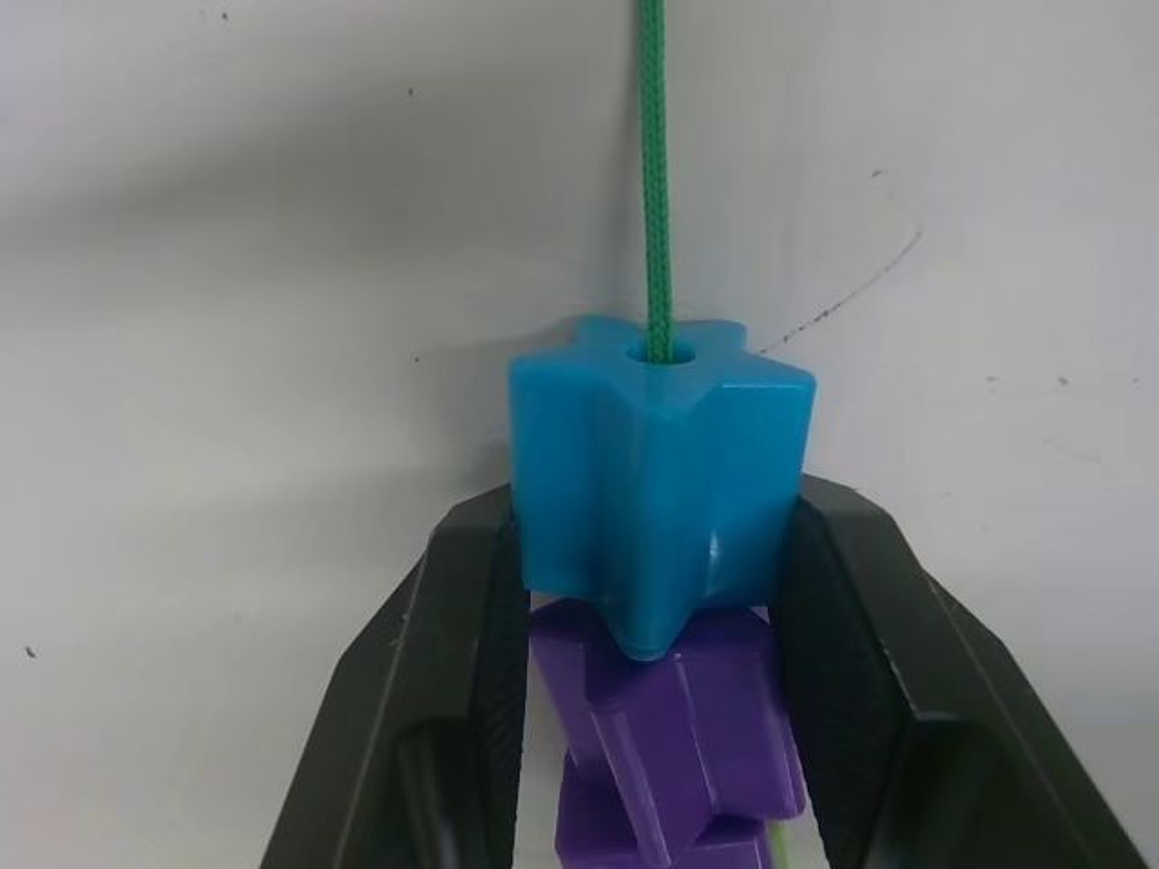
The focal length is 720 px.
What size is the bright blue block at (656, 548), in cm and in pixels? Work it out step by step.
True size ≈ 3.3 cm
Edges: (653, 658), (662, 367)
Apparent size = √((662 - 653)² + (658 - 367)²) = 291 px
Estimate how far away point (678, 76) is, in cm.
8.0
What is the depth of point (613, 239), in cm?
8.9
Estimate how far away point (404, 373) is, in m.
0.101
